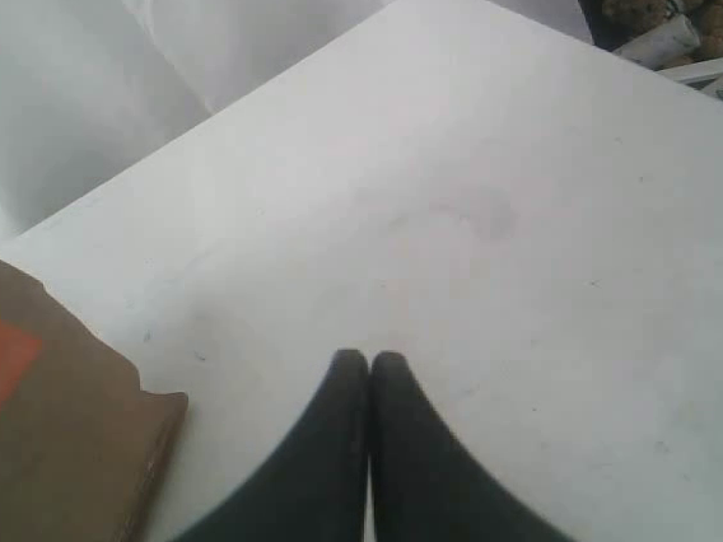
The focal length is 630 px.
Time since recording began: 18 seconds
**Question:** Looking from the camera, how much further away is the spot at (429, 347) than the spot at (705, 438)? Use a full sentence.
**Answer:** Subtracting the depth of the spot at (705, 438) from that of the spot at (429, 347) gives 3.6 inches.

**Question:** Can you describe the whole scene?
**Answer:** A white surface with a few faint smudges and specks fills most of the view, and dark gripper fingers reach in from the bottom. A brown, paper-like item with an orange patch is partly visible on the left. Pale whitish material lies beyond the surface at the upper left, and some brown lumpy things and a pale cylindrical item show in the top right corner.

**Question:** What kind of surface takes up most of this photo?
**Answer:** A white, slightly smudged tabletop

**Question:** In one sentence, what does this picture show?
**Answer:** A dark two-fingered gripper points over a mostly empty white surface, with part of a brown item with an orange patch at the left edge.

**Question:** Could you estimate how far the brown orange-labelled pouch at (37, 411) is from the camera? Use a full sentence.
**Answer:** In camera coordinates, the brown orange-labelled pouch at (37, 411) has a depth of 11.7 inches.

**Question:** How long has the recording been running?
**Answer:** The recording has been running for 18 seconds.

**Question:** I'd like the distance from the camera to the spot at (528, 143). Use a full sentence.
**Answer:** The spot at (528, 143) lies at roughly 15.9 inches from the camera.

